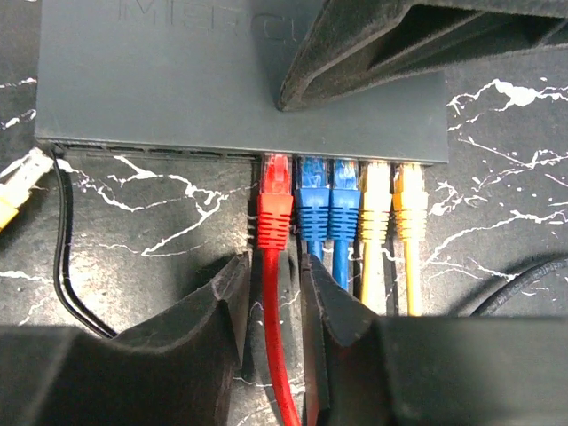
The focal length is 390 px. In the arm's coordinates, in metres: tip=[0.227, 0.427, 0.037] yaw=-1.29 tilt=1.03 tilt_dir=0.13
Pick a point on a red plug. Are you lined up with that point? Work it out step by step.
Red plug: pixel (274, 209)
Where the gripper would land, going straight down: (271, 262)
Gap right in the picture: about 0.000 m
Gap up in the picture: about 0.022 m
Picture right, in the arm's axes = (cos(yaw), sin(yaw)) = (cos(-1.29), sin(-1.29)) = (0.277, -0.961)
Picture up, in the arm's axes = (-sin(yaw), cos(yaw)) = (0.961, 0.277)
Move = gap right * picture right + gap up * picture up = 0.000 * (0.277, -0.961) + 0.022 * (0.961, 0.277) = (0.021, 0.006) m
Target = tip + move = (0.227, 0.427) + (0.021, 0.006) = (0.248, 0.433) m
Length of the move = sqrt(0.021^2 + 0.006^2) = 0.022 m
Lined up (within 0.02 m)? 0.022 >= 0.02, so no
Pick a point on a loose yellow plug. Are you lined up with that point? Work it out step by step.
Loose yellow plug: pixel (16, 183)
Where the gripper would land, going straight down: (271, 262)
Gap right in the picture: about -0.094 m
Gap up in the picture: about 0.028 m
Picture right, in the arm's axes = (cos(yaw), sin(yaw)) = (cos(-1.29), sin(-1.29)) = (0.277, -0.961)
Picture up, in the arm's axes = (-sin(yaw), cos(yaw)) = (0.961, 0.277)
Move = gap right * picture right + gap up * picture up = -0.094 * (0.277, -0.961) + 0.028 * (0.961, 0.277) = (0.001, 0.098) m
Target = tip + move = (0.227, 0.427) + (0.001, 0.098) = (0.228, 0.525) m
Length of the move = sqrt(0.001^2 + 0.098^2) = 0.098 m
Lined up (within 0.02 m)? 0.098 >= 0.02, so no
